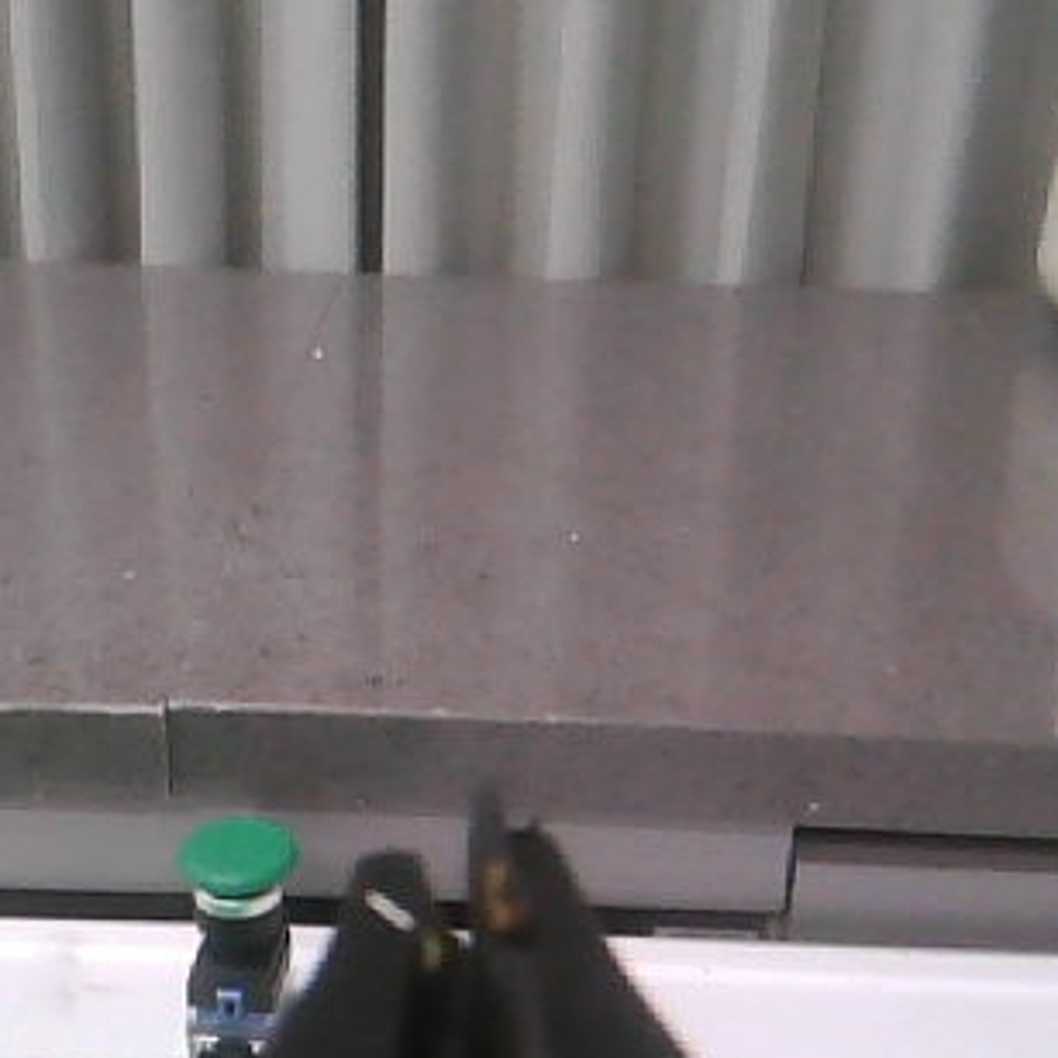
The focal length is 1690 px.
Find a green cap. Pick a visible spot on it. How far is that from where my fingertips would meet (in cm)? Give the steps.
Where the fingertips would meet: at (474, 977), depth ~ 11.7 cm
Green cap: at (239, 859), depth ~ 53.9 cm
Forward = object depth - fingertip depth = 53.9 - 11.7 = 42.2 cm
Right of the fingertips ~ -6.4 cm
Down from the fingertips ~ 7.9 cm
Distance = sqrt(forward**2 + right**2 + down**2) = sqrt(42.2**2 + (-6.4)**2 + 7.9**2) = 43.4 cm
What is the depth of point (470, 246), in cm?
119.5
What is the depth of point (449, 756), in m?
0.592
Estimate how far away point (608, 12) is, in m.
1.103
